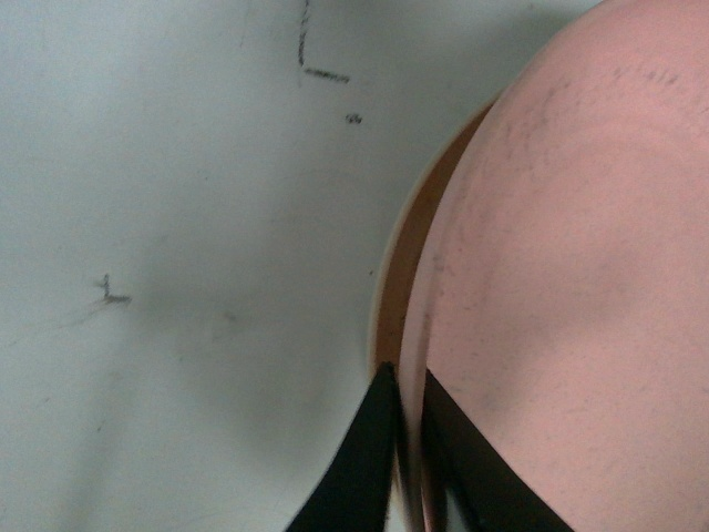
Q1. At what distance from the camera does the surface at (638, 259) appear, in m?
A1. The surface at (638, 259) sits about 0.149 m away.

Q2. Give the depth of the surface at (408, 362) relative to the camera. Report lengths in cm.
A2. That's 8.8 cm.

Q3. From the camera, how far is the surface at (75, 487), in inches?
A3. Its depth is about 5.7 in.

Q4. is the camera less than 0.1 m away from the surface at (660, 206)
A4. nope

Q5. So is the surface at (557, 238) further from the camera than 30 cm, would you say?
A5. nope

